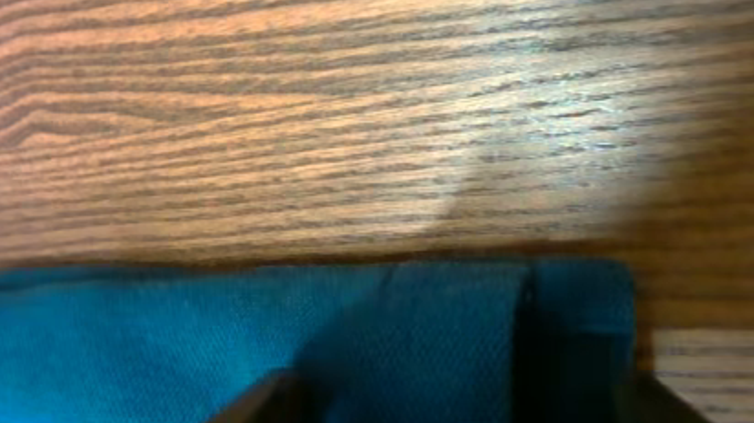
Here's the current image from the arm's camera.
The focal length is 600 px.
the navy garment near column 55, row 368 forward offset from fingertips along the tool axis: 3 cm
required lateral move for the navy garment: left
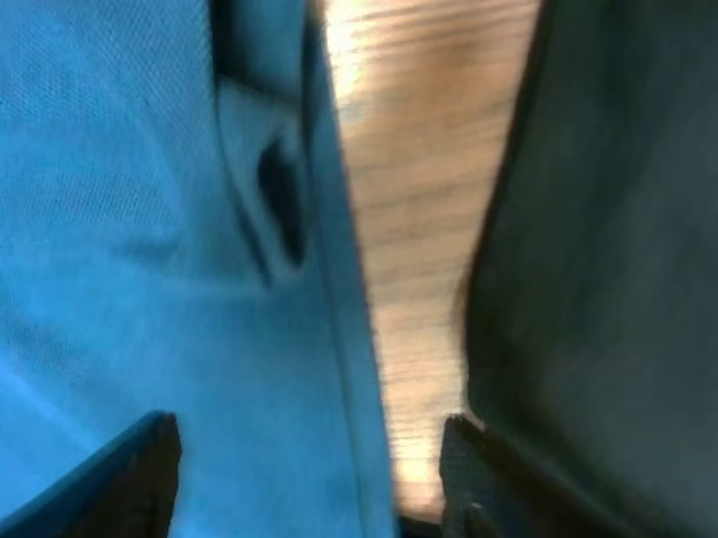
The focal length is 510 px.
the cloth near column 644, row 302 forward offset from fingertips along the tool axis: 4 cm
required lateral move for the cloth near column 644, row 302: right
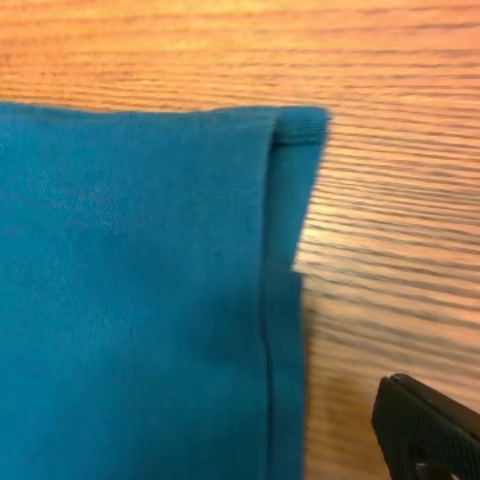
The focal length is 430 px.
the navy garment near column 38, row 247 forward offset from fingertips along the tool axis: 8 cm
required lateral move for the navy garment: left
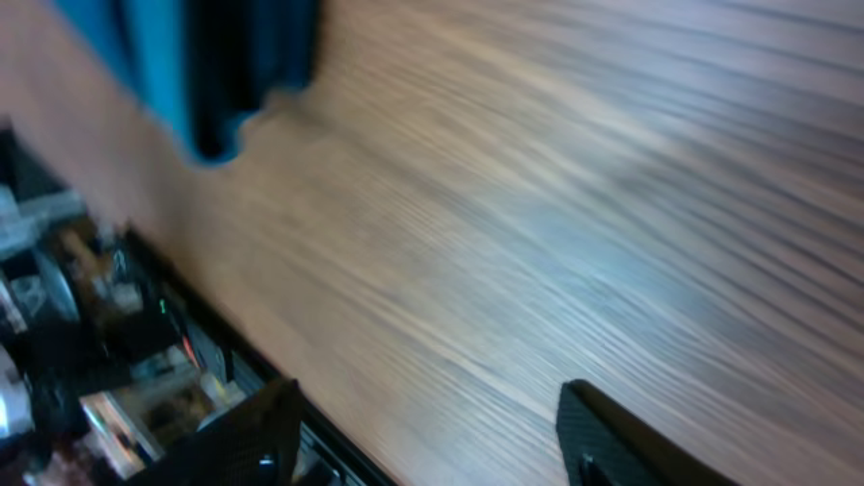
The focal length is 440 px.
the navy garment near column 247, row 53 forward offset from fingertips along the tool axis: 16 cm
required lateral move for the navy garment: left
